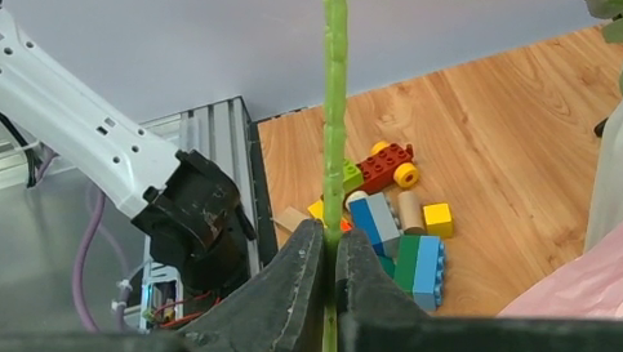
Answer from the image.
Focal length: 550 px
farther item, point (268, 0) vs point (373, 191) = Point (268, 0).
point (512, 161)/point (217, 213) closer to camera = Point (217, 213).
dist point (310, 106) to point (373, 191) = 0.270 metres.
